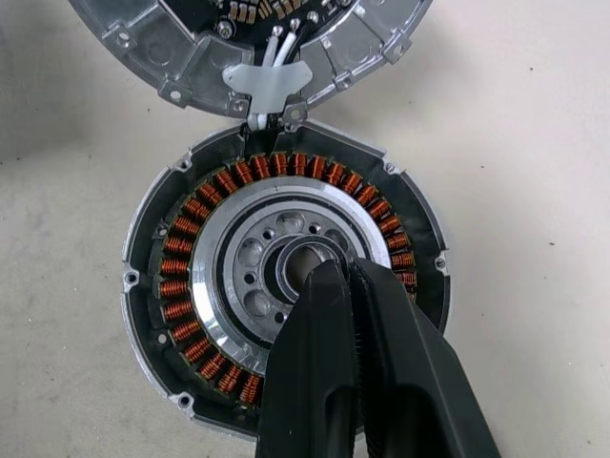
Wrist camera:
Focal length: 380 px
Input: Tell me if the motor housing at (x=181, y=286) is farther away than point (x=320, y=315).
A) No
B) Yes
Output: B) Yes
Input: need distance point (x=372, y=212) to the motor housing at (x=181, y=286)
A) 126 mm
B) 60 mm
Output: B) 60 mm
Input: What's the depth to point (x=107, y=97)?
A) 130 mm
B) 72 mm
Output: A) 130 mm
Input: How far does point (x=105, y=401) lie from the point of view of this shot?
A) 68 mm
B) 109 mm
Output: B) 109 mm
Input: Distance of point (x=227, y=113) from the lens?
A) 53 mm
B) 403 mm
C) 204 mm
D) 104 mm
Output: D) 104 mm
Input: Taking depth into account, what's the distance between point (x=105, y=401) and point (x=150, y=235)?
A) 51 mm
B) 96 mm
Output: A) 51 mm
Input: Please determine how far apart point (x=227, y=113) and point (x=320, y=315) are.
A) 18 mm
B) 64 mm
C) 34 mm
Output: B) 64 mm
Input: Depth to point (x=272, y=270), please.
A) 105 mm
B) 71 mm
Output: A) 105 mm
